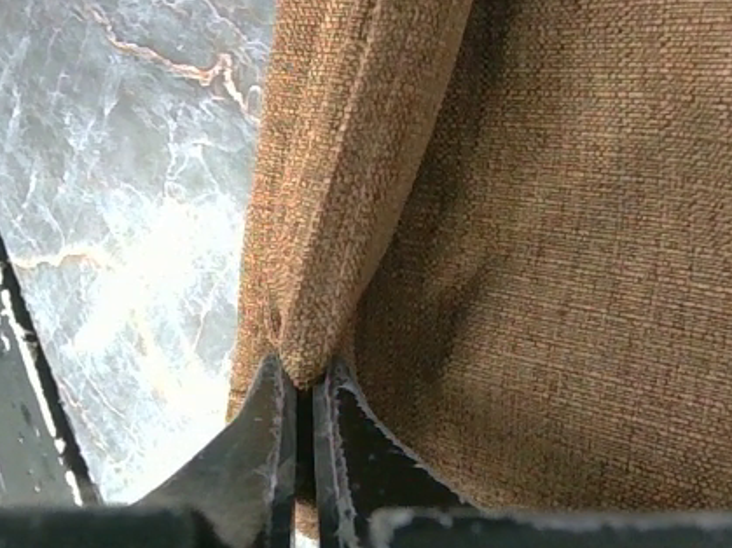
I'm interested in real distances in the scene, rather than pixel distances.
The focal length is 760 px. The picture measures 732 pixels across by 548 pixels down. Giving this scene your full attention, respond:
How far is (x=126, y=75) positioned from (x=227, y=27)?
4.1 cm

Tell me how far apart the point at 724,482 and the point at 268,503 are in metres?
0.089

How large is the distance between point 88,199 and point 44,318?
4.4cm

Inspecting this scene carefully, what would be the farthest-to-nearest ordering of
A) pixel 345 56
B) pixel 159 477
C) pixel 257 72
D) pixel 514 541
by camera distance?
pixel 159 477
pixel 257 72
pixel 345 56
pixel 514 541

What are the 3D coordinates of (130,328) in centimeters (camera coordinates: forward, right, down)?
(21.0, -6.7, 1.6)

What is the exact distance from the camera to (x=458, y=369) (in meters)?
0.155

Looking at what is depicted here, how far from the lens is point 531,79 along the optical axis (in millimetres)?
146

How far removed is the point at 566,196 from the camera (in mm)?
145

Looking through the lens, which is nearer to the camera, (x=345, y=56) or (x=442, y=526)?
(x=442, y=526)

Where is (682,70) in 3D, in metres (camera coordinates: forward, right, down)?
(0.133, 0.054, -0.035)

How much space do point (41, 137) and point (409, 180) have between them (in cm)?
15.0

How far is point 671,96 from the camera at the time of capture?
0.134m

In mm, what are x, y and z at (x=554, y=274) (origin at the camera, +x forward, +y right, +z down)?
(147, 36, 0)

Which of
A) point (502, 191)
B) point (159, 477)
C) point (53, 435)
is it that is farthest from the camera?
point (53, 435)

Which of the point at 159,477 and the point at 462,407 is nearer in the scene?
the point at 462,407

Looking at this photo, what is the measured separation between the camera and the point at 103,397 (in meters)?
0.217

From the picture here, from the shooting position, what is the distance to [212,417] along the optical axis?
191 millimetres

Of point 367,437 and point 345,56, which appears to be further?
point 345,56

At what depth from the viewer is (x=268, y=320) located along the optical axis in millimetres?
134

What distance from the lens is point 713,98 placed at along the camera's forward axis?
130 millimetres

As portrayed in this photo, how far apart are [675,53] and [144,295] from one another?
0.142m

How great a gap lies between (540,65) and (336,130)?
4.6cm

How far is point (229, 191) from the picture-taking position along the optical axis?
7.34 inches
